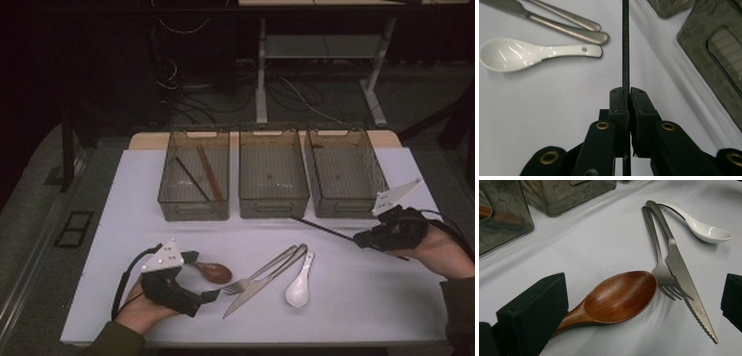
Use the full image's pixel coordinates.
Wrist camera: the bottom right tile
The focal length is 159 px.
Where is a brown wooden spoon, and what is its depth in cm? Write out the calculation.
Position in the image: (621, 297)
Edge pixels: (598, 285), (610, 323)
Span in the image = sqrt((610 - 598)^2 + (323 - 285)^2) = 40 px
Actual span ≈ 3.4 cm
Depth = focal length * actual span / span in the image = 159 * 3.4 / 40 = 13.5 cm
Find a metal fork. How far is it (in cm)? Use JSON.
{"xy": [658, 257], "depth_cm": 18.8}
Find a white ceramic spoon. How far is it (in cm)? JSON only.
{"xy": [705, 230], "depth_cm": 22.8}
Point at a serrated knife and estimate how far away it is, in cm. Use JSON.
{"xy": [683, 279], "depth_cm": 17.0}
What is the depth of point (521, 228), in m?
0.17
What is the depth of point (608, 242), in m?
0.20
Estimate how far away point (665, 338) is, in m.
0.13
